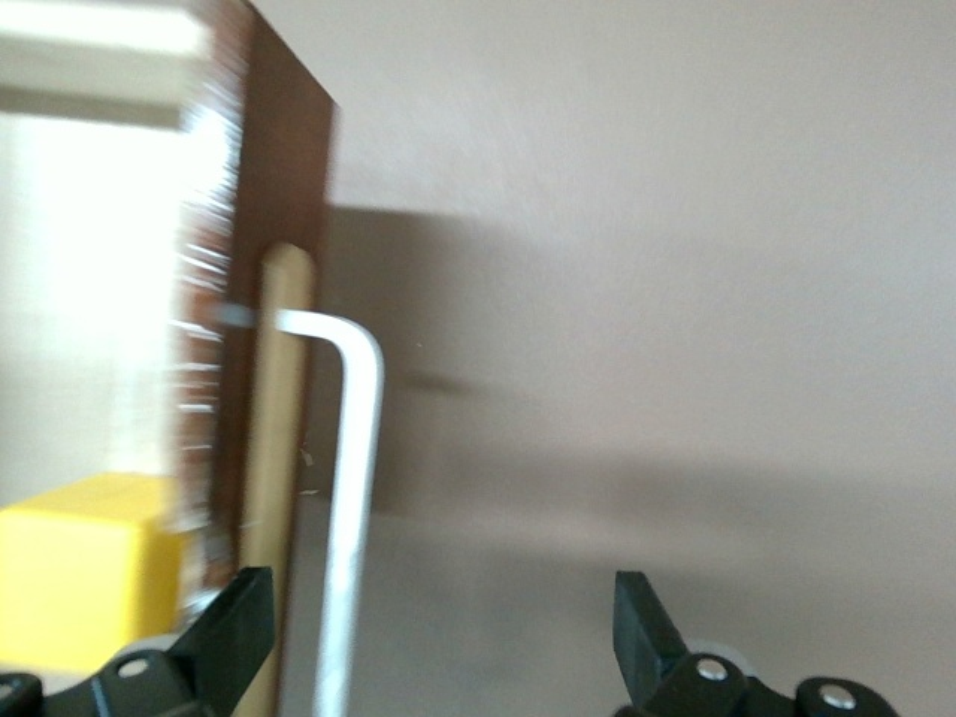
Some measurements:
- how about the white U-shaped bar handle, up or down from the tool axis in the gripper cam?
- up
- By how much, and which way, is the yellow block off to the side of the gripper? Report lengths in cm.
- left by 11.1 cm
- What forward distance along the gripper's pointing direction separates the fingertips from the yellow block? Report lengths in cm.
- about 1.4 cm
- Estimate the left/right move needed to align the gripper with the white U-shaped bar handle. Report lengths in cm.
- left by 2.8 cm
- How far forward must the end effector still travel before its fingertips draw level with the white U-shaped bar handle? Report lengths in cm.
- about 2.7 cm
